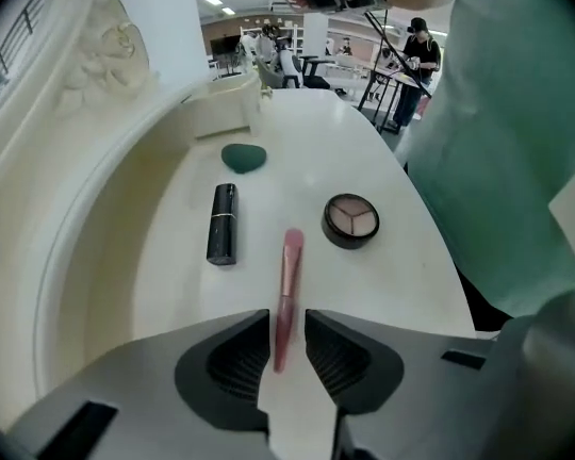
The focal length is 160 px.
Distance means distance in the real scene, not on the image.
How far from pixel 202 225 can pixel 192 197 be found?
0.139 ft

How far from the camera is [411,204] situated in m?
0.159

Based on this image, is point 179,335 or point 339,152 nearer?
point 179,335

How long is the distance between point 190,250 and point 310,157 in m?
0.172

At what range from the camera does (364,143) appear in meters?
0.214

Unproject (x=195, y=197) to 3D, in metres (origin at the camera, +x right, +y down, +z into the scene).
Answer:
(-0.101, -0.036, 0.162)

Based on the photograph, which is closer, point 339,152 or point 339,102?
point 339,152

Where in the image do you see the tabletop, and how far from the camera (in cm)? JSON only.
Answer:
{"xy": [305, 130], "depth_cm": 22.6}

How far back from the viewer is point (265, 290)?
0.119 m

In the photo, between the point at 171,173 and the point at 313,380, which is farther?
the point at 171,173

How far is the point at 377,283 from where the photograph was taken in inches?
4.74

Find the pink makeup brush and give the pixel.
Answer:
[286, 289]

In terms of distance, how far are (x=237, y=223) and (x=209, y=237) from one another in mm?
32

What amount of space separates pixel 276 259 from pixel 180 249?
0.090 m

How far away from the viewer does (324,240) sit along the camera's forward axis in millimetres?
138

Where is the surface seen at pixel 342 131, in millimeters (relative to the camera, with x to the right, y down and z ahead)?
(88, -160, 228)

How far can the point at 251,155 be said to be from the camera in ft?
0.609

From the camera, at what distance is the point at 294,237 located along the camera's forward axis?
13.8 cm

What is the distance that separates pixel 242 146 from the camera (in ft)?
0.636
